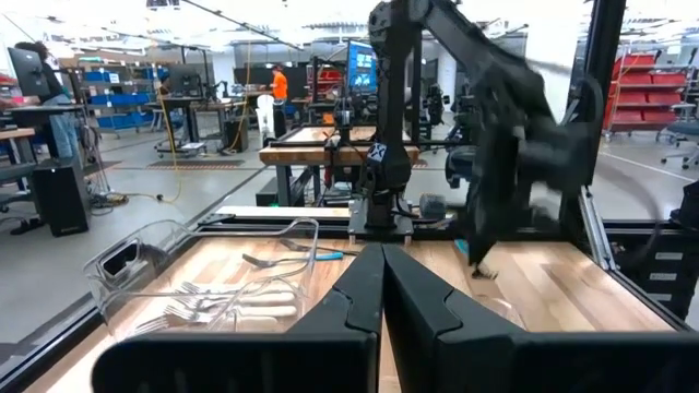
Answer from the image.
measured distance the spot at (94, 58) to the spot at (103, 261) (m) ... 5.683
the spot at (679, 69) distance from lens (m) ... 4.707
the spot at (583, 155) distance to camera (m) ... 0.392
